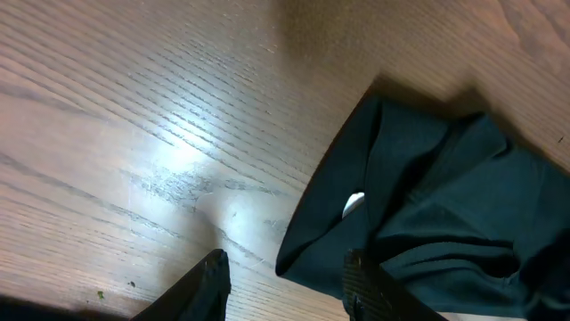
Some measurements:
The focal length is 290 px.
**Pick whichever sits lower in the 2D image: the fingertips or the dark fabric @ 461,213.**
In the 2D image, the fingertips appear lower than the dark fabric @ 461,213.

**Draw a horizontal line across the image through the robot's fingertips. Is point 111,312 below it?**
Yes.

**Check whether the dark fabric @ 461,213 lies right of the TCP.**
Yes.

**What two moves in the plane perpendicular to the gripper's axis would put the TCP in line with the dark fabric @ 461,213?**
In the gripper frame, pointing the fingers straight at the dark fabric @ 461,213 calls for a shift of 14.4 cm to the right and 7.0 cm down.

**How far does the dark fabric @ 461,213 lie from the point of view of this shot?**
The estimated depth of the dark fabric @ 461,213 from the camera is 23.6 cm.

